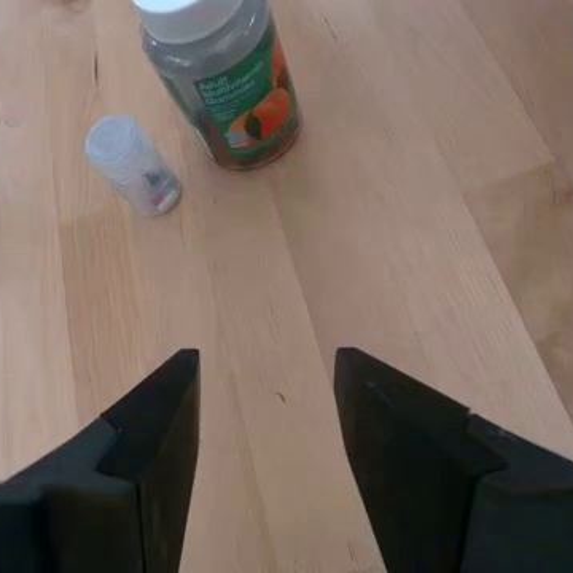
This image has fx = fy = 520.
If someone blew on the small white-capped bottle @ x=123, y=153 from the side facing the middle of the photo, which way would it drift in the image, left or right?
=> left
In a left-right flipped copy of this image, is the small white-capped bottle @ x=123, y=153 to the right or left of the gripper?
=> right
